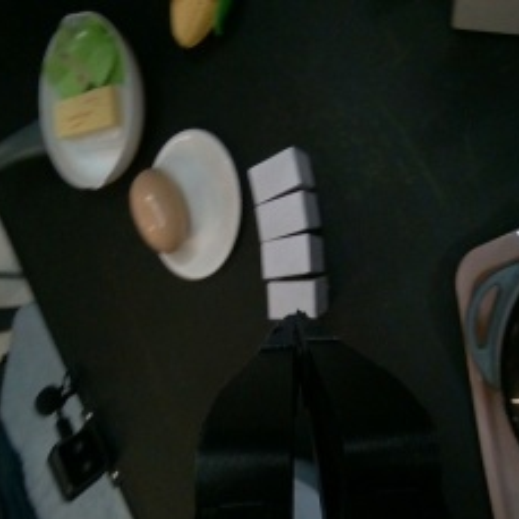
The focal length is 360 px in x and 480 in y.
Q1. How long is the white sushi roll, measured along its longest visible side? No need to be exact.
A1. around 50 mm

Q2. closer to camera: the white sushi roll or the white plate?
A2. Looks like the white sushi roll.

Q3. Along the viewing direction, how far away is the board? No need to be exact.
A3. It's about 250 mm away.

